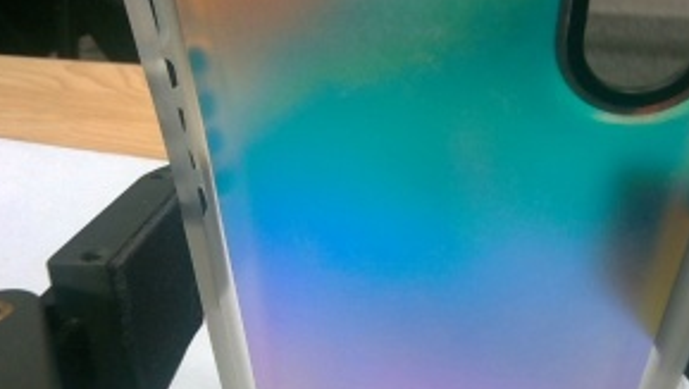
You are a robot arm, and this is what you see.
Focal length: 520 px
The image puts pixel <94, 103> at a depth of 414 mm.
Pixel <29, 230> appears at a camera distance of 314 mm.
In camera coordinates, pixel <13, 261> has a depth of 301 mm.
From where the picture was taken, pixel <1, 115> is about 436 mm away.
Pixel <153, 153> is at a depth of 358 mm.
